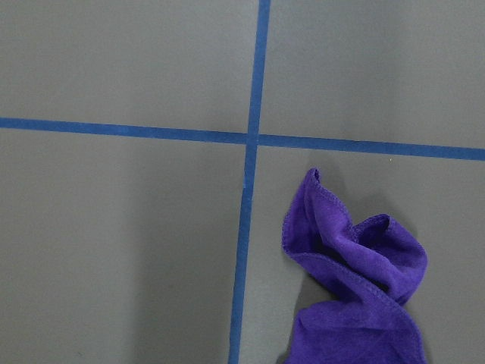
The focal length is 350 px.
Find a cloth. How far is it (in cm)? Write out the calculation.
Position in the image: (371, 262)
Endpoints: (301, 266), (425, 266)
Size in pixels = 425 - 301 = 124 px
True size ≈ 9.6 cm
Depth = focal length · true size / size in pixels = 350 · 9.6 / 124 = 27.1 cm
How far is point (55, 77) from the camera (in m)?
0.333
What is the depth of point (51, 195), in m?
0.332
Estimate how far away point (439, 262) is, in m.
0.302
